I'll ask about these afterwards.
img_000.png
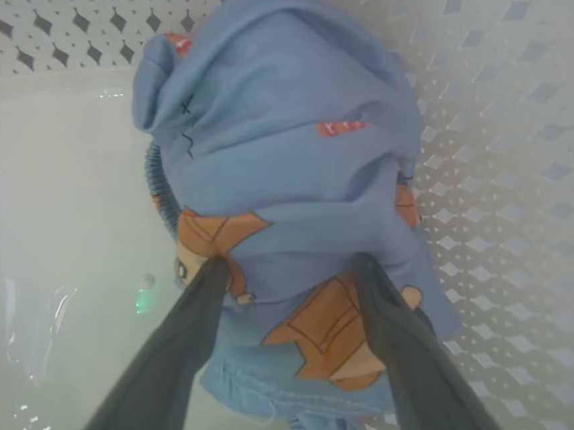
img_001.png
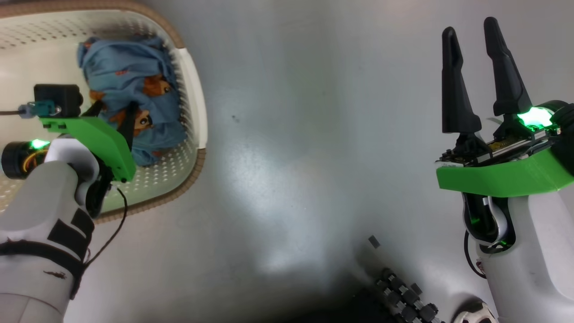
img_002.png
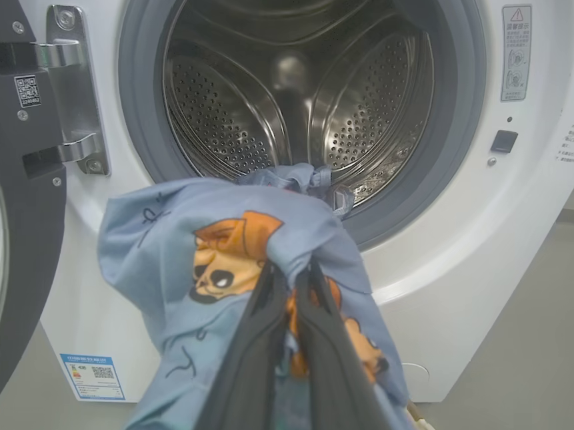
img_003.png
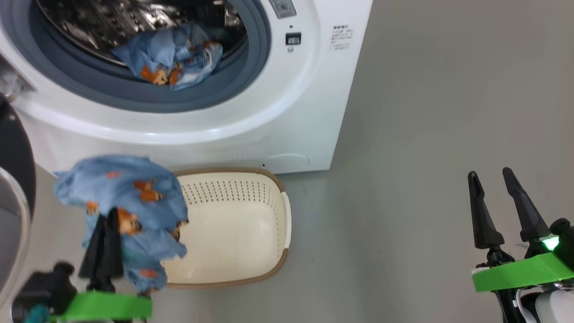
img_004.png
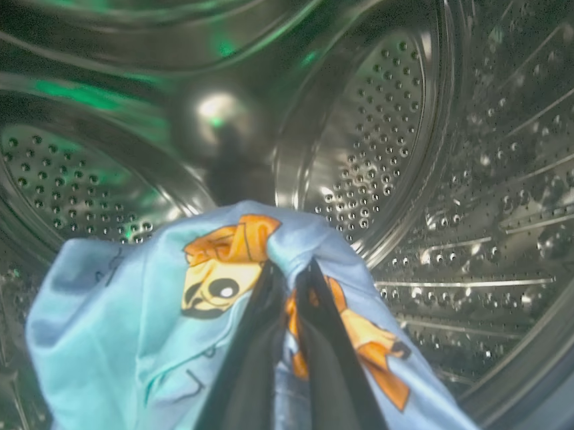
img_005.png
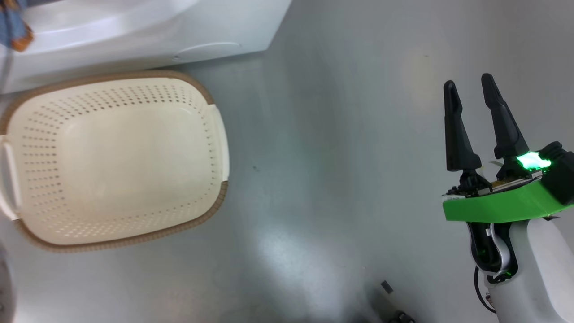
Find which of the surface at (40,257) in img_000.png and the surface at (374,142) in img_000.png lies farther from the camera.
the surface at (40,257) in img_000.png
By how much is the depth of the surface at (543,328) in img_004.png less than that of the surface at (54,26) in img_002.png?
0.118 m
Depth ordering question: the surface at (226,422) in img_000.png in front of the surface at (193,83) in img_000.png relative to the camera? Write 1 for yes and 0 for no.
0
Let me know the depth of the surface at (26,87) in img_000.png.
approx. 0.137 m
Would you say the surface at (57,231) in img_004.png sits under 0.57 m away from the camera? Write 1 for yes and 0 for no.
1
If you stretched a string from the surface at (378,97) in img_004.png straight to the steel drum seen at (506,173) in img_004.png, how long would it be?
approx. 0.155 m
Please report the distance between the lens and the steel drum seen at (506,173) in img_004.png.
approx. 0.293 m
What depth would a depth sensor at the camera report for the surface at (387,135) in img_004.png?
approx. 0.385 m
